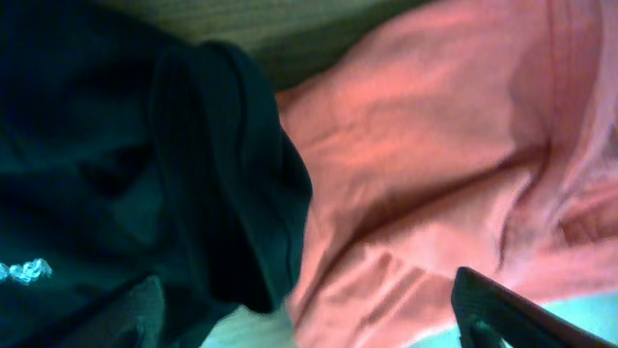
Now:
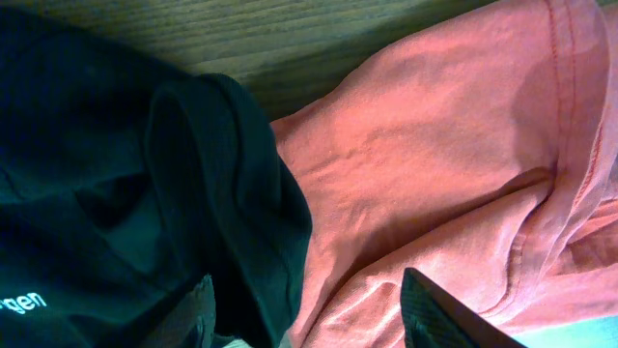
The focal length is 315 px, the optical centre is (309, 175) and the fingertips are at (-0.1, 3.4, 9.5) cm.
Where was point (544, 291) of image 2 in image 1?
[535, 266]
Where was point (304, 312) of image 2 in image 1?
[303, 281]
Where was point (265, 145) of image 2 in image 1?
[268, 113]
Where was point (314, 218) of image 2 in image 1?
[314, 189]
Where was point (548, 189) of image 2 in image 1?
[542, 166]
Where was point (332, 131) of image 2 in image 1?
[332, 104]
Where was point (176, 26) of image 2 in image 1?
out of view
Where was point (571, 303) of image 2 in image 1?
[561, 279]
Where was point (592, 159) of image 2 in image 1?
[584, 137]
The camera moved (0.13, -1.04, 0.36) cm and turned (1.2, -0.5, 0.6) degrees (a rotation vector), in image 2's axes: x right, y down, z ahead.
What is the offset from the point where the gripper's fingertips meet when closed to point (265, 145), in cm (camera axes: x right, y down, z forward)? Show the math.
In image 1: (268, 113)
Lens distortion: small
With the camera's turn undone = (268, 113) rotated by (-1.2, 0.5, -0.6) degrees = (270, 120)
Disparity in y = 120 − 145 = -25 px
Pixels from centre = 120 − 175 = -55 px
Depth = (focal length × move down − pixels from centre × move ahead) ÷ disparity = (315 × (-1.04) − (-55) × 0.36) ÷ (-25) = (-327.6 − (-19.8)) ÷ (-25) = -307.8 ÷ (-25) = 12.3 cm
Right of the camera = (x − centre x) × depth ÷ focal length = (265 − 309) × 12.3 ÷ 315 = -1.7 cm
Down from the camera = (y − centre y) × depth ÷ focal length = (145 − 175) × 12.3 ÷ 315 = -1.2 cm
From the fingertips = (right, down, depth) − fingertips = (-1.7, -1.2, 12.3) − (-0.1, 3.4, 9.5) = (-1.6, -4.6, 2.8) cm
Is that point where the fingertips would close? no
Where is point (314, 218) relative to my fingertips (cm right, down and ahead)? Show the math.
In image 1: (314, 189)
Lens distortion: small
With the camera's turn undone = (314, 189) rotated by (-1.2, 0.5, -0.6) degrees = (317, 196)
Disparity in y = 196 − 218 = -22 px
Pixels from centre = 196 − 175 = 21 px
Depth = (focal length × move down − pixels from centre × move ahead) ÷ disparity = (315 × (-1.04) − 21 × 0.36) ÷ (-22) = (-327.6 − 7.56) ÷ (-22) = -335.16 ÷ (-22) = 15.2 cm
Right of the camera = (x − centre x) × depth ÷ focal length = (314 − 309) × 15.2 ÷ 315 = 0.2 cm
Down from the camera = (y − centre y) × depth ÷ focal length = (218 − 175) × 15.2 ÷ 315 = 2.1 cm
From the fingertips = (right, down, depth) − fingertips = (0.2, 2.1, 15.2) − (-0.1, 3.4, 9.5) = (0.3, -1.3, 5.7) cm
Is that point where the fingertips would close? no
